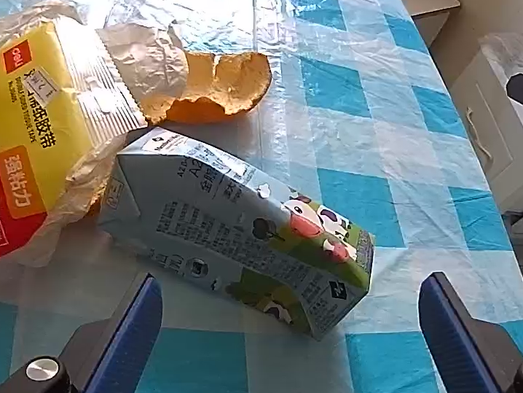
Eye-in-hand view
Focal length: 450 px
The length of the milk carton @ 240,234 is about 12.3 cm.
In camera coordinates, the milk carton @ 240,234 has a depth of 19.7 cm.
